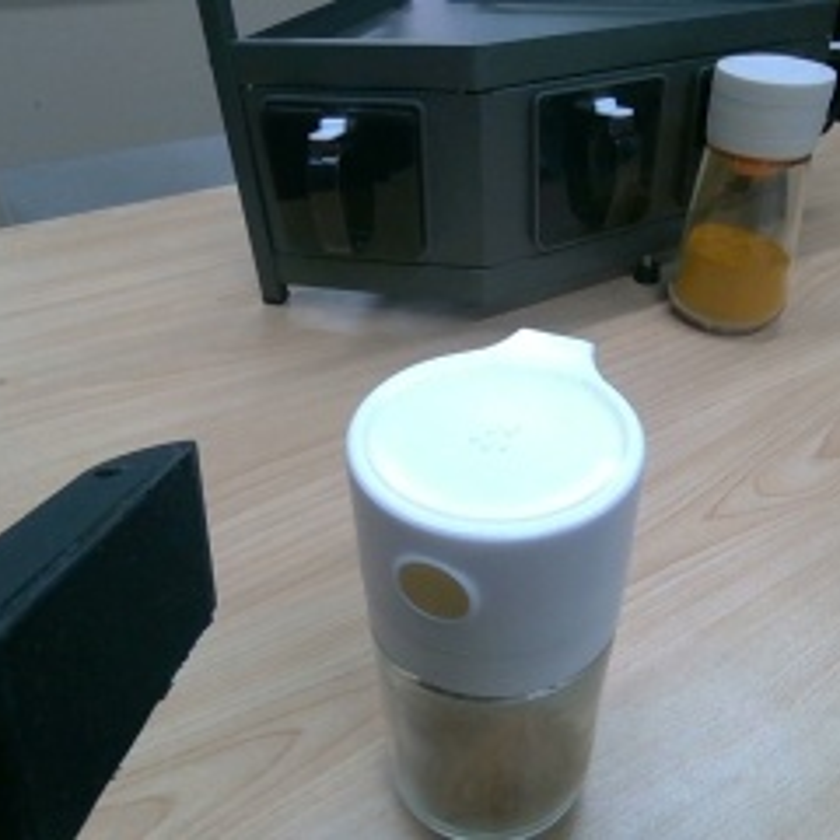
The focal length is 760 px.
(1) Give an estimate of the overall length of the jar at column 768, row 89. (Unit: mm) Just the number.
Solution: 153
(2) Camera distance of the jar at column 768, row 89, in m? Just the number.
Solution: 0.403
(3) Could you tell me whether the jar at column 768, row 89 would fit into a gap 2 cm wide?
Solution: No.
